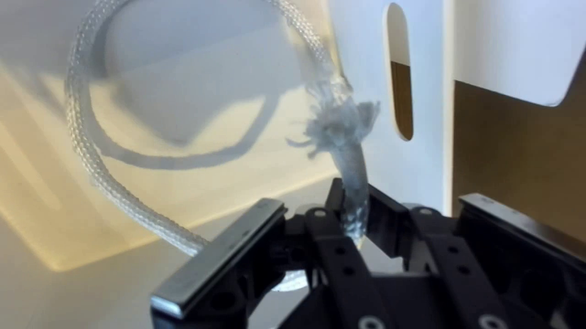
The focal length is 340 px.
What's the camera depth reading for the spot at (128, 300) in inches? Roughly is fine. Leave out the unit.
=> 13
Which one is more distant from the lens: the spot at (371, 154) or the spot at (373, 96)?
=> spot at (371, 154)
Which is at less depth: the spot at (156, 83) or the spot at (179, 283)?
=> spot at (179, 283)
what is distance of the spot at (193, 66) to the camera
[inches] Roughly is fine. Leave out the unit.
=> 12
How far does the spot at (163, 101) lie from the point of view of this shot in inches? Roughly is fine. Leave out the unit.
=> 12
